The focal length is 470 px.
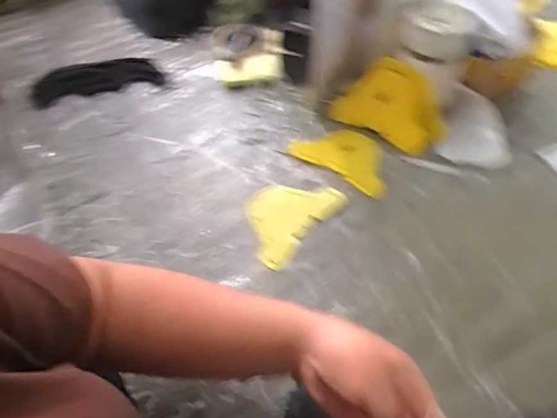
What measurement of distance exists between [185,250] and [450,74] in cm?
41.1

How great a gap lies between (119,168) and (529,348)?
0.553 m

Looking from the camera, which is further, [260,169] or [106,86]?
[106,86]

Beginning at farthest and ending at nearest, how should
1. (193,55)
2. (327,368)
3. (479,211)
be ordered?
(193,55) → (479,211) → (327,368)

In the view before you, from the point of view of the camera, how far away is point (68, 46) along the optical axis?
831mm

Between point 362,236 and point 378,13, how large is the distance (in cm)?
30.9

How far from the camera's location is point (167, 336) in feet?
1.311

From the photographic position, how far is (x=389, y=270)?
546mm

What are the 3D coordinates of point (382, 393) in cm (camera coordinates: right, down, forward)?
(8.0, 14.4, 36.2)

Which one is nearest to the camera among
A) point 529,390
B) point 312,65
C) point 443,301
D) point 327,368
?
point 327,368

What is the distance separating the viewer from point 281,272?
55.1 centimetres

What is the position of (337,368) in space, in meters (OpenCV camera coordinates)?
(0.047, 0.126, 0.369)

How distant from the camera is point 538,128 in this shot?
66.8 centimetres

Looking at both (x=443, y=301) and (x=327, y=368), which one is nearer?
(x=327, y=368)

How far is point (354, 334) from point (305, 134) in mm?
373

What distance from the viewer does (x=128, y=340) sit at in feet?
1.322

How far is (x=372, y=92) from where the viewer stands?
662mm

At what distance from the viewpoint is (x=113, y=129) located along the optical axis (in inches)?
27.59

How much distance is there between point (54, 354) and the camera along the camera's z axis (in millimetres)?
327

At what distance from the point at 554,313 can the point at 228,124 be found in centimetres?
48.3

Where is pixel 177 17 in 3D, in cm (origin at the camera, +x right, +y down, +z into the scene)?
(-18.9, -35.8, 87.3)

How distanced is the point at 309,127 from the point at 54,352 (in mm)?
471

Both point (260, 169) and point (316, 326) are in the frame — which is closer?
point (316, 326)
